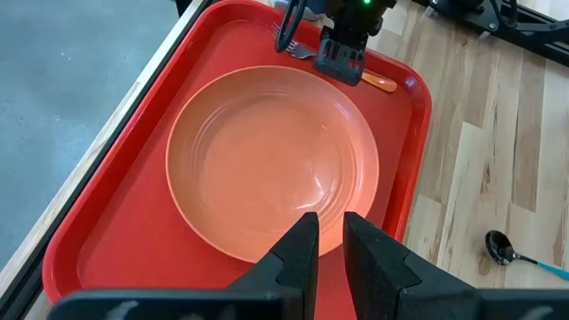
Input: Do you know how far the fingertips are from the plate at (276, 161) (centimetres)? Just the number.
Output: 29.2
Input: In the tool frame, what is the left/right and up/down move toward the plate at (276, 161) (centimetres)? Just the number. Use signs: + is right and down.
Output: (-4.9, 6.5)
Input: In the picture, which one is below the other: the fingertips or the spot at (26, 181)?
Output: the fingertips
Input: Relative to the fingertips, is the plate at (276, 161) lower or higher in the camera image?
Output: higher
